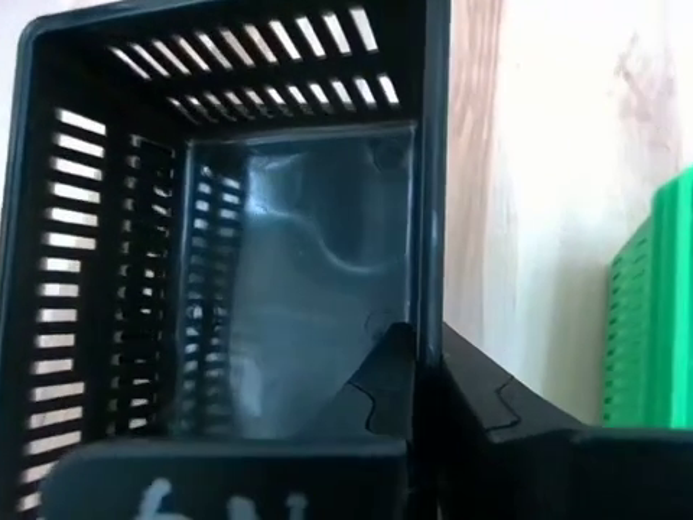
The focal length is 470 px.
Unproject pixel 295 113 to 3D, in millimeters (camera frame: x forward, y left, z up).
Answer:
(162, 18, 51)

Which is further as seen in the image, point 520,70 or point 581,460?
point 520,70

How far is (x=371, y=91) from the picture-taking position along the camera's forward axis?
14.9 centimetres

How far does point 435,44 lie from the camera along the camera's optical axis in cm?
9.2

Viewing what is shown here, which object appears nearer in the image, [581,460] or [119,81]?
[581,460]

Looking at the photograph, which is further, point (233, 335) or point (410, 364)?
point (233, 335)

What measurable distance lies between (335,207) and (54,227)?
8.4 centimetres

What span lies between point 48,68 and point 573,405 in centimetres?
24.8

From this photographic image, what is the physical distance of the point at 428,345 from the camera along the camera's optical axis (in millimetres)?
83

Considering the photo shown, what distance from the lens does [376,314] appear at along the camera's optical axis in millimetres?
151

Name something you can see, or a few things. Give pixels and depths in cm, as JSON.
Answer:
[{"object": "black basket", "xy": [288, 260], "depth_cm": 16.2}]

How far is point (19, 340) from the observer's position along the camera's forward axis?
0.416 ft

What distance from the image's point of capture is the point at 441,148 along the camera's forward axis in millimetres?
89

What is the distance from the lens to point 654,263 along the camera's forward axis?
184 mm

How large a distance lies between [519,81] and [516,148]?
0.155 feet

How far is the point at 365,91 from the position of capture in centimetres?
14.9

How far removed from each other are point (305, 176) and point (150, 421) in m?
0.099

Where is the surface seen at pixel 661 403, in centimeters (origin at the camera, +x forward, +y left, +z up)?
(16.0, -11.2, -5.1)
